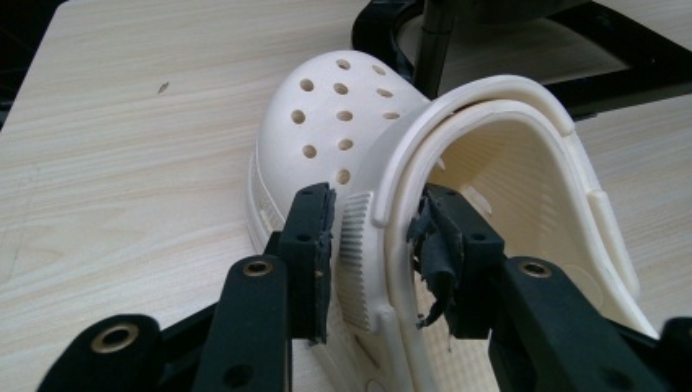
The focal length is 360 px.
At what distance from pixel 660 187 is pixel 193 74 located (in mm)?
349

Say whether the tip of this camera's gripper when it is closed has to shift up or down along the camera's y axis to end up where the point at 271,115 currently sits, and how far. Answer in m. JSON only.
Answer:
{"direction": "up", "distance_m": 0.040}

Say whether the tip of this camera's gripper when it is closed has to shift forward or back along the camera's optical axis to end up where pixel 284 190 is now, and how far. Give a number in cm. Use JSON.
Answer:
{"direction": "forward", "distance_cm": 3.8}

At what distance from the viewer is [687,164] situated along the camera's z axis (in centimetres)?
23.3

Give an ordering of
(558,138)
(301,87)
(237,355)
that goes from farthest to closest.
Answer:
(301,87), (558,138), (237,355)

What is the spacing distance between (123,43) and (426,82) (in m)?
0.297

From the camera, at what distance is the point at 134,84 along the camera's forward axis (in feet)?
0.952

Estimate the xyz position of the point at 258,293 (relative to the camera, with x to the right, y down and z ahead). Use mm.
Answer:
(-16, 17, 64)

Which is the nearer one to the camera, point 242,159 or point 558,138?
point 558,138

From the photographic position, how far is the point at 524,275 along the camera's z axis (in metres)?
0.069

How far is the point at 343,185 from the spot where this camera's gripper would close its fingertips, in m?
0.028

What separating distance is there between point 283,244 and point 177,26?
36.5cm

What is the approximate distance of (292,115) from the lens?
0.165 metres

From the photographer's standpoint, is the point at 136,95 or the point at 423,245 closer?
the point at 423,245

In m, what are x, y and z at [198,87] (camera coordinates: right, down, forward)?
(-0.120, -0.089, 0.287)

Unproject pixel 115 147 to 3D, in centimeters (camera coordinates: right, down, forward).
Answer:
(-15.9, -3.3, 24.2)

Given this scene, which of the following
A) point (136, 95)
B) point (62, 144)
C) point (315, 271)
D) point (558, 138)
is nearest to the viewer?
point (315, 271)

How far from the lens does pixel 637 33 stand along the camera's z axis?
319 mm

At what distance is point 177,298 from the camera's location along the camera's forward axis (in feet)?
0.571

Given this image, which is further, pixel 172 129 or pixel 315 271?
pixel 172 129

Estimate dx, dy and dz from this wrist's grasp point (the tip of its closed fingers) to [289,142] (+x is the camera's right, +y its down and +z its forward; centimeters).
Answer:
(-3.5, -2.5, 4.5)

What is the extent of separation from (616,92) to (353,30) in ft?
0.720

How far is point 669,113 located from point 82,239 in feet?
1.339

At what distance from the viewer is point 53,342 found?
0.527ft

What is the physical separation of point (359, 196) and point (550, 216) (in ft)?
0.284

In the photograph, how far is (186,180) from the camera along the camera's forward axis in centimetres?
22.3

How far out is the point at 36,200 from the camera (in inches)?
8.37
